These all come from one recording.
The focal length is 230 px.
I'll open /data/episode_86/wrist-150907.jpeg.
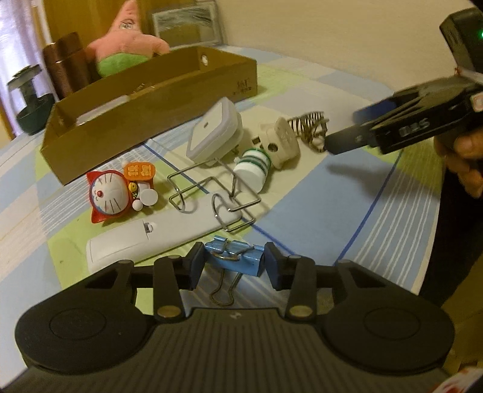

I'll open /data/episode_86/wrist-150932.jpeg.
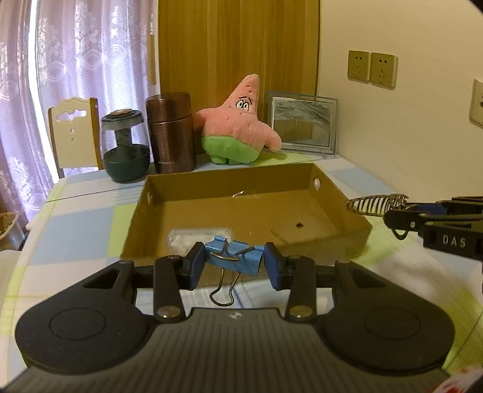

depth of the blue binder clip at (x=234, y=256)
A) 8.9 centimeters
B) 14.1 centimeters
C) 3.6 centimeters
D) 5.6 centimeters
B) 14.1 centimeters
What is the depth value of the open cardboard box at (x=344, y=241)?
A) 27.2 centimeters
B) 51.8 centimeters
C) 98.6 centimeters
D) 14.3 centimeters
A) 27.2 centimeters
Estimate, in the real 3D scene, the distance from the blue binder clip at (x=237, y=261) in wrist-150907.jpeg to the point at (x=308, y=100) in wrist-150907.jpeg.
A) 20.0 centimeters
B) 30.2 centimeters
B) 30.2 centimeters
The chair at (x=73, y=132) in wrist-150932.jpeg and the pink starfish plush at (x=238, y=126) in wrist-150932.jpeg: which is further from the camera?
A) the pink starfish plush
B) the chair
B) the chair
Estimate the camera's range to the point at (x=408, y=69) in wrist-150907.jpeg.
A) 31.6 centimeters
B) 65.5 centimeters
A) 31.6 centimeters
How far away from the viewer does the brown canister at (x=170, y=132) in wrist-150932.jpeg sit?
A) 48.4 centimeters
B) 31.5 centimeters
A) 48.4 centimeters
